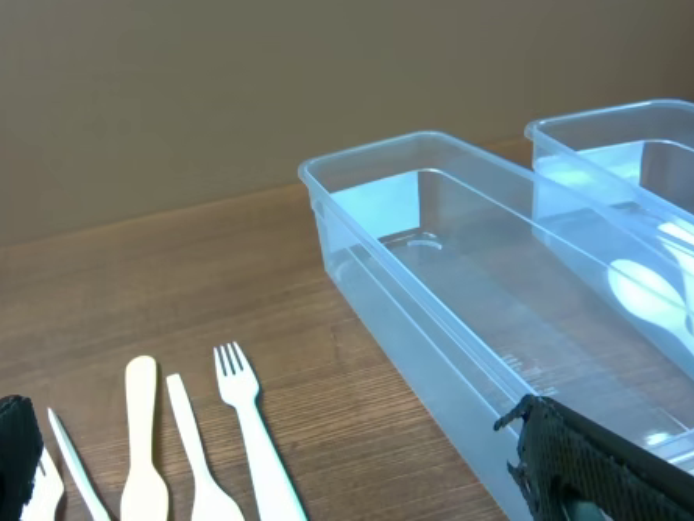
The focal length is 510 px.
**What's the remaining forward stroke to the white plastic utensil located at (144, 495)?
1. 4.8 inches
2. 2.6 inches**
1.

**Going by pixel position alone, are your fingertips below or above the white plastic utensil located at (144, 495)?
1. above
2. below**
1.

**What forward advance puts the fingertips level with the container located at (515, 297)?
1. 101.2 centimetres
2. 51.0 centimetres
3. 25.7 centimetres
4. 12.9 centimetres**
3.

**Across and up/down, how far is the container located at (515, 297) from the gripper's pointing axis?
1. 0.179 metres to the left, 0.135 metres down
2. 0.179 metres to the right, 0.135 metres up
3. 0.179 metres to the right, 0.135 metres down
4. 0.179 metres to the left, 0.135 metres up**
3.

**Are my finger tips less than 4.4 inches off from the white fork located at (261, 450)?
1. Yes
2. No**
2.

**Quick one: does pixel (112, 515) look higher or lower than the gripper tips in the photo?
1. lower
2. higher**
1.

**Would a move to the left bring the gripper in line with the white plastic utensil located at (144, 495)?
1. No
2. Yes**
2.

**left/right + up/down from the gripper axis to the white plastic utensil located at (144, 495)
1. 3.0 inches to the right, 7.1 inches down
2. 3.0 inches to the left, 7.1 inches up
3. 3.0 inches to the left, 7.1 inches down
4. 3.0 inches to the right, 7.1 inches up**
3.

